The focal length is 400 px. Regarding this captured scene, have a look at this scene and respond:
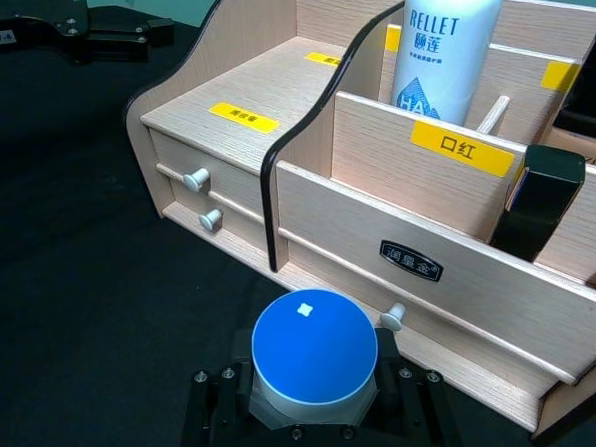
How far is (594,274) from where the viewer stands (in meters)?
0.191

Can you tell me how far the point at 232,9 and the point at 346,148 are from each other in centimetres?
13.6

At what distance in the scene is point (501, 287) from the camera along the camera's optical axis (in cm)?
15.9

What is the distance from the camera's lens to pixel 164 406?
0.203 m

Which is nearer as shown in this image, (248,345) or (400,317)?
(248,345)

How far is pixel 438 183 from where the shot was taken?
21.5 cm

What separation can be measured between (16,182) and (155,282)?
0.611ft

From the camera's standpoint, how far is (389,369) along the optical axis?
14.3 centimetres

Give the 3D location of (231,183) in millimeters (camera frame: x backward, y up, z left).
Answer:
(-235, 24, 40)

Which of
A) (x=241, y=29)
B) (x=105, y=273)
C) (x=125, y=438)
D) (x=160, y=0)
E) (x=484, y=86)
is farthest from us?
(x=160, y=0)

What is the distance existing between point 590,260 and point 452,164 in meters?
0.079

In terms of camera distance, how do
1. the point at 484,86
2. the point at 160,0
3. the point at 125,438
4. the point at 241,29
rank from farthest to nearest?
the point at 160,0 → the point at 241,29 → the point at 484,86 → the point at 125,438

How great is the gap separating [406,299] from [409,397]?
0.079m

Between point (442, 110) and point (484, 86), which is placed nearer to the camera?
point (442, 110)

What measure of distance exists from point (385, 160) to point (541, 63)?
93mm

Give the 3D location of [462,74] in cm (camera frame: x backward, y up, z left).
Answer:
(-19.3, 7.4, -8.1)

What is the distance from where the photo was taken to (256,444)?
10.4 cm

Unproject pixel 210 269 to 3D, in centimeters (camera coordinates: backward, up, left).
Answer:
(-26.6, -3.1, 5.9)

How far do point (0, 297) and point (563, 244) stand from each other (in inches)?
13.07

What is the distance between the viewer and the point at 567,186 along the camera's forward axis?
0.449 ft

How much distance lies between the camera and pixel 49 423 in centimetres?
19.8

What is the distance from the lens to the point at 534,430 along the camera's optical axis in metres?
0.188
